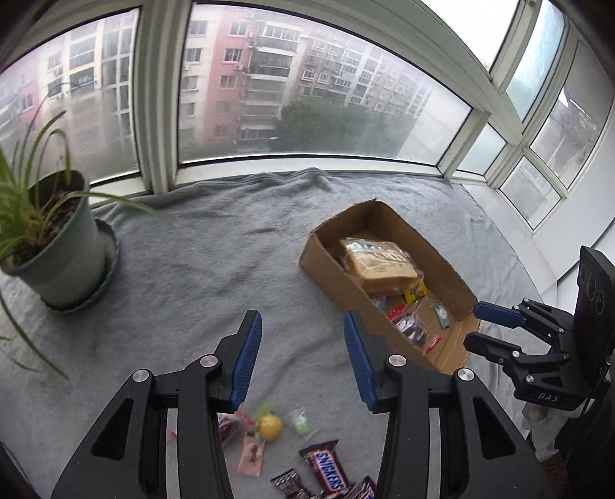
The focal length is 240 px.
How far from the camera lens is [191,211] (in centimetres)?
32.5

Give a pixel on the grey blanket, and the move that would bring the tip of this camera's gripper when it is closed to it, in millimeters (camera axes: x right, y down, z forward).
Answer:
(215, 261), offset (-111, -27, 158)

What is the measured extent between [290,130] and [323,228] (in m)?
0.24

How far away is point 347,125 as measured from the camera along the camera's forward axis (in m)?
0.45

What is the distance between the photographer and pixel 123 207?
280mm

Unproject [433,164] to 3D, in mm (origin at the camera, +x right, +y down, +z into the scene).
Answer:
(478, -333, 725)

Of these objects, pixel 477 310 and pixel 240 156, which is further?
pixel 240 156

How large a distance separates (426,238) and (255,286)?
0.37 m

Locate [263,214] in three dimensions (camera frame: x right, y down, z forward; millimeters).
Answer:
(-61, -64, 364)

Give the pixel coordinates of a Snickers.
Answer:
(327, 470)

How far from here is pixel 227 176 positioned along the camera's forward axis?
14.91 inches

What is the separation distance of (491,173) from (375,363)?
5.018 ft

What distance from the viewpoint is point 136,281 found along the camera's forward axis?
0.24 meters

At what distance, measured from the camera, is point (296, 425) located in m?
0.20

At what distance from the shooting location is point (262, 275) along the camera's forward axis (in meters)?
0.30

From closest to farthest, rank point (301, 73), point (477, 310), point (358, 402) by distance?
point (477, 310) < point (358, 402) < point (301, 73)

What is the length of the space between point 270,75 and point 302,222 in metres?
0.25

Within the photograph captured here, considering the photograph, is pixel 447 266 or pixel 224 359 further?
pixel 447 266

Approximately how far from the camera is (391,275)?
0.29 meters
